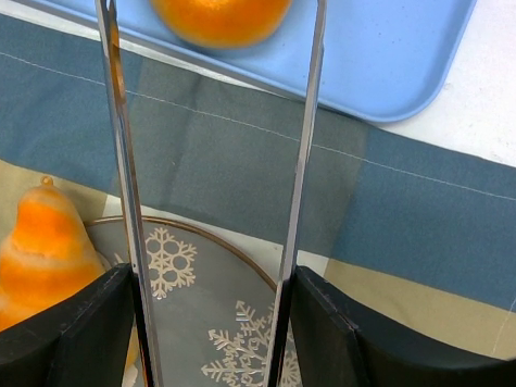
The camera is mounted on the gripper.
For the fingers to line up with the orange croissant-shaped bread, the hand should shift 7.9 cm to the left.
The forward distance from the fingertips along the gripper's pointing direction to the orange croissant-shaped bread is 3.7 cm.
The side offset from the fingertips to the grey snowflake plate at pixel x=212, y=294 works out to 0.1 cm to the right.
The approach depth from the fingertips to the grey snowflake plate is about 4.7 cm.
